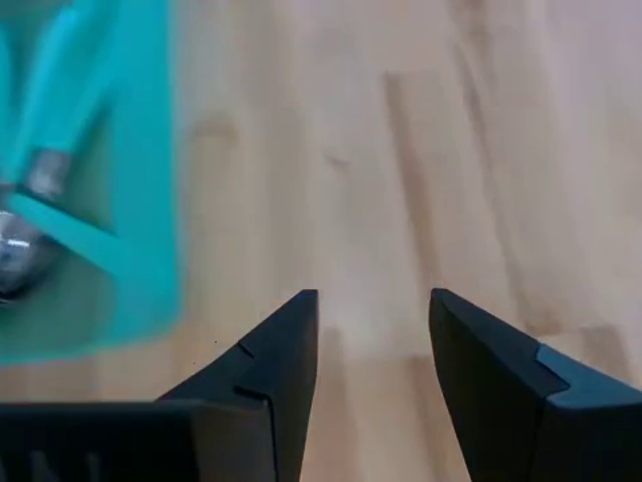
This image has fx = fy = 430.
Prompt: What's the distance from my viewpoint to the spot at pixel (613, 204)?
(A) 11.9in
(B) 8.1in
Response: (B) 8.1in

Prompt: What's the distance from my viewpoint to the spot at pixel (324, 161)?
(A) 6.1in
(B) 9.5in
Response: (B) 9.5in

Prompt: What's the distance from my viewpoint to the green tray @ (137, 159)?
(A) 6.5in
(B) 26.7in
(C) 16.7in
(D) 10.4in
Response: (D) 10.4in

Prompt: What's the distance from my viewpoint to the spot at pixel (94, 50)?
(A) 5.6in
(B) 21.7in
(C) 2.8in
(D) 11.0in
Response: (D) 11.0in

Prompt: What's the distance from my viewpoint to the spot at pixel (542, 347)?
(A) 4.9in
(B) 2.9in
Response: (B) 2.9in

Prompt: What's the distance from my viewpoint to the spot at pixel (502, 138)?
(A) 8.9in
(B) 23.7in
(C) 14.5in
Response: (A) 8.9in

